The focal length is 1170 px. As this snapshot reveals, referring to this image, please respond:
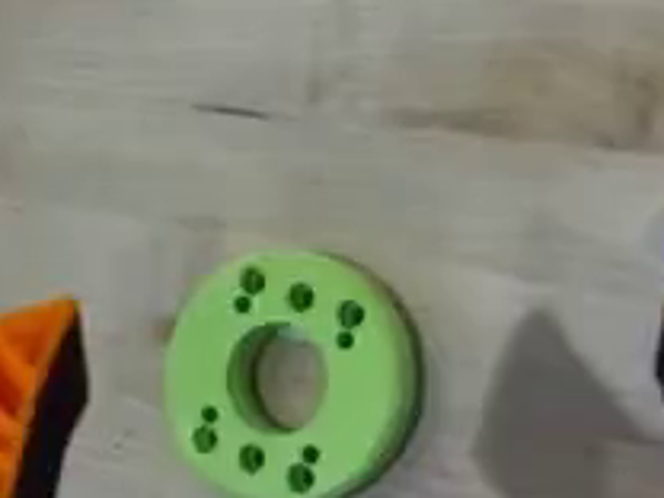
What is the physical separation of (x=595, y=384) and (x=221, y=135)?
16.5cm

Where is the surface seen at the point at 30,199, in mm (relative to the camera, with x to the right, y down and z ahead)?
(-121, -20, 469)

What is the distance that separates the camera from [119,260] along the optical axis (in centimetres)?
45.0

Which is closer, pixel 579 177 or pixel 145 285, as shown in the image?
pixel 579 177

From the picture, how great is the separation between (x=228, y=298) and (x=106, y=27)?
0.429 ft

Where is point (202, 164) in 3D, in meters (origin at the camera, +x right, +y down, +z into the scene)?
(-0.049, -0.032, 0.441)

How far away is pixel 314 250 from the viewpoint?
1.373 feet

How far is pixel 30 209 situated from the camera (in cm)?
46.8

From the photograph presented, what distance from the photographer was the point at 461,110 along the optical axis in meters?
0.404

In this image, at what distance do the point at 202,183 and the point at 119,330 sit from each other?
0.065m

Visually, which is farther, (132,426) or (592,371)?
(132,426)

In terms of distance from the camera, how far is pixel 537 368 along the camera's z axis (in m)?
0.383

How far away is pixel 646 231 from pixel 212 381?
0.155m

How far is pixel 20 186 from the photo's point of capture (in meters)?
0.472

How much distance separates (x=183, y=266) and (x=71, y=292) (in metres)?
0.050

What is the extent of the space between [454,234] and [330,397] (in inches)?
2.76

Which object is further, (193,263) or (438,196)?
(193,263)

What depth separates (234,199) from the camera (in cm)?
43.4

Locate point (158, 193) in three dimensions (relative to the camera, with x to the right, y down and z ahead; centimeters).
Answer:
(-6.6, -2.1, 44.7)

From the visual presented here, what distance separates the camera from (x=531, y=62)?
397 mm

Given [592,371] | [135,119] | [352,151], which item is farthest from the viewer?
[135,119]

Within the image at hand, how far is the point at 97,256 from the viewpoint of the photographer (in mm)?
454

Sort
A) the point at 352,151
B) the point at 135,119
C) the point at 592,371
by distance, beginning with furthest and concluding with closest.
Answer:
1. the point at 135,119
2. the point at 352,151
3. the point at 592,371
